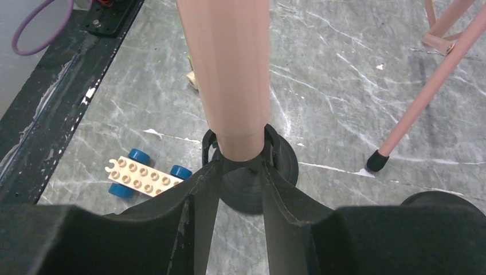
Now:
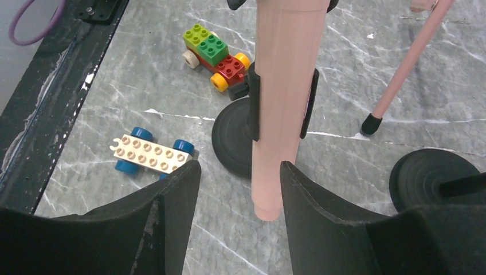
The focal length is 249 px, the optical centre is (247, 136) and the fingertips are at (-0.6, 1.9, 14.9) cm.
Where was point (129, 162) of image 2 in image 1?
[123, 186]
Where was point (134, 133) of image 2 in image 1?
[132, 155]
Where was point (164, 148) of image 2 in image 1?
[161, 174]
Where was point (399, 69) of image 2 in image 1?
[411, 106]
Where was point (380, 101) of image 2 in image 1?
[389, 137]
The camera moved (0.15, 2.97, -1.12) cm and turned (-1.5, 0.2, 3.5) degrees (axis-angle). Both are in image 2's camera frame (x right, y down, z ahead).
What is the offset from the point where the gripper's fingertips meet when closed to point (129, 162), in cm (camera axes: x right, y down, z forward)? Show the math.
Same point in image 1: (123, 186)
Lens distortion: small
With the camera's turn undone = (123, 186) rotated by (1.5, -0.2, -3.5) degrees = (126, 187)
Shift in y = 187 - 162 = 25 px
Pixels from centre = 187 - 136 = 51 px
Depth = (focal length × move down - pixels from centre × move ahead) / shift = (249 × 2.97 - 51 × (-1.12)) / 25 = (739.53 - (-57.12)) / 25 = 796.65 / 25 = 31.9 cm
Right of the camera = (x - centre x) × depth / focal length = (129 - 247) × 31.9 / 249 = -15.1 cm
Down from the camera = (y - centre y) × depth / focal length = (162 - 136) × 31.9 / 249 = 3.3 cm
From the fingertips = (right, down, depth) - fingertips = (-15.1, 3.3, 31.9) - (-0.6, 1.9, 14.9) = (-14.5, 1.4, 17.0) cm
Would closing now pinch that exact spot? no
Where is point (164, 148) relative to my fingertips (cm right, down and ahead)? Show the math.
Same point in image 1: (161, 174)
Lens distortion: small
With the camera's turn undone = (161, 174) rotated by (1.5, -0.2, -3.5) degrees = (163, 173)
Shift in y = 173 - 148 = 25 px
Pixels from centre = 173 - 136 = 37 px
Depth = (focal length × move down - pixels from centre × move ahead) / shift = (249 × 2.97 - 37 × (-1.12)) / 25 = (739.53 - (-41.44)) / 25 = 780.97 / 25 = 31.2 cm
Right of the camera = (x - centre x) × depth / focal length = (164 - 247) × 31.2 / 249 = -10.4 cm
Down from the camera = (y - centre y) × depth / focal length = (148 - 136) × 31.2 / 249 = 1.5 cm
From the fingertips = (right, down, depth) - fingertips = (-10.4, 1.5, 31.2) - (-0.6, 1.9, 14.9) = (-9.8, -0.4, 16.3) cm
Would closing now pinch that exact spot? no
